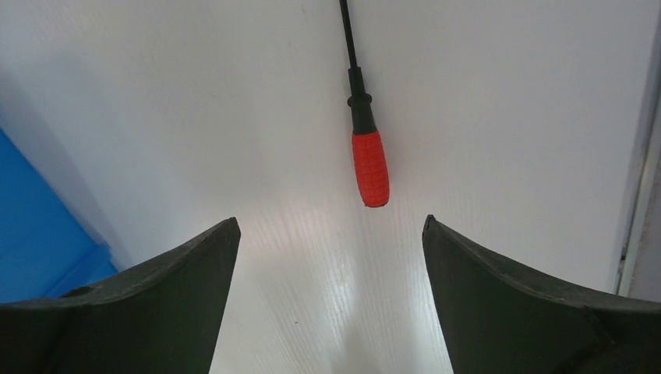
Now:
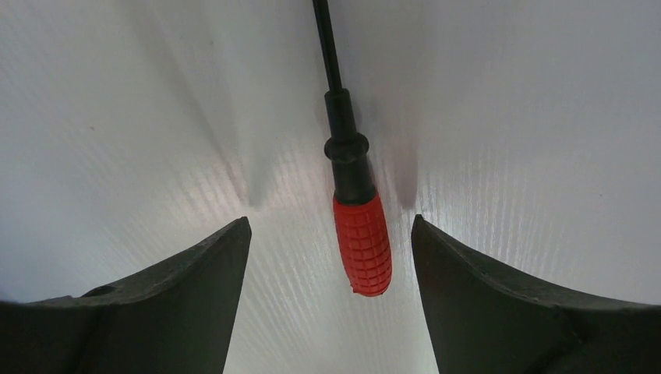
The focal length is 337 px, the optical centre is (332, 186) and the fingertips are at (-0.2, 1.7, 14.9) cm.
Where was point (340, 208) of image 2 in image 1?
[356, 137]
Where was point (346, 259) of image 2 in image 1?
[358, 173]
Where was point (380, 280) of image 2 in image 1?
[382, 191]
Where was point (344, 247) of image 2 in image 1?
[358, 164]
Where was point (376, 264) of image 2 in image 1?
[378, 177]
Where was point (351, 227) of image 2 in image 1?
[363, 149]
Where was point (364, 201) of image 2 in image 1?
[370, 131]
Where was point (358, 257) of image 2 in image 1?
[367, 171]
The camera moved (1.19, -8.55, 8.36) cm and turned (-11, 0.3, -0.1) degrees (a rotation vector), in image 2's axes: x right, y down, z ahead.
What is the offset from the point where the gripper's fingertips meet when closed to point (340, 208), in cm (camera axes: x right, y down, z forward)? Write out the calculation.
In image 1: (356, 137)
Lens distortion: small
With the camera's turn undone = (356, 137) rotated by (11, -0.3, 0.1) degrees = (355, 68)
Shift in y = 68 - 208 = -140 px
Pixels from centre = 68 - 186 = -118 px
Depth = (focal length · move down - pixels from centre · move ahead) / shift = (337 · (-8.55) - (-118) · 8.36) / (-140) = (-2881.35 - (-986.48)) / (-140) = -1894.87 / (-140) = 13.5 cm
Right of the camera = (x - centre x) · depth / focal length = (340 - 332) · 13.5 / 337 = 0.3 cm
Down from the camera = (y - centre y) · depth / focal length = (208 - 186) · 13.5 / 337 = 0.9 cm
Offset = (right, down, depth) - fingertips = (0.3, 0.9, 13.5) - (-0.2, 1.7, 14.9) = (0.5, -0.8, -1.4) cm
Would closing now pinch that exact spot? maybe
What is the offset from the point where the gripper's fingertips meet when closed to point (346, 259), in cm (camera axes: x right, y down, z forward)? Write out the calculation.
In image 1: (358, 173)
Lens distortion: small
With the camera's turn undone = (358, 173) rotated by (11, -0.3, 0.1) degrees = (357, 107)
Shift in y = 107 - 259 = -152 px
Pixels from centre = 107 - 186 = -79 px
Depth = (focal length · move down - pixels from centre · move ahead) / shift = (337 · (-8.55) - (-79) · 8.36) / (-152) = (-2881.35 - (-660.44)) / (-152) = -2220.91 / (-152) = 14.6 cm
Right of the camera = (x - centre x) · depth / focal length = (346 - 332) · 14.6 / 337 = 0.6 cm
Down from the camera = (y - centre y) · depth / focal length = (259 - 186) · 14.6 / 337 = 3.2 cm
Offset = (right, down, depth) - fingertips = (0.6, 3.2, 14.6) - (-0.2, 1.7, 14.9) = (0.8, 1.5, -0.3) cm
Would closing now pinch that exact spot? yes
